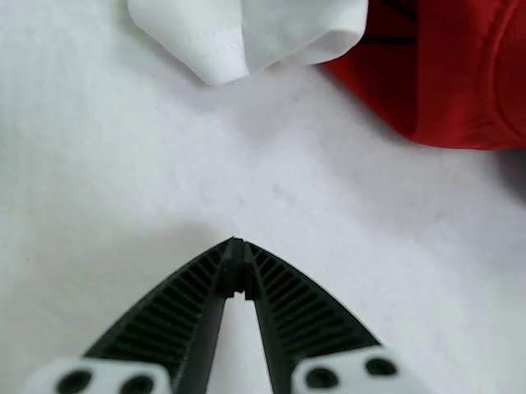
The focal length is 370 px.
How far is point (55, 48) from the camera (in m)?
0.155
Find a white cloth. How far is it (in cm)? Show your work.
Pixel: (227, 40)
Endpoints: (159, 42), (357, 42)
Size in the image = 357 - 159 = 198 px
Physical size ≈ 7.9 cm
Depth = focal length × physical size / size in the image = 370 × 7.9 / 198 = 14.8 cm
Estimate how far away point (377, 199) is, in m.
0.143
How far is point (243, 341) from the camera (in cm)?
13.6
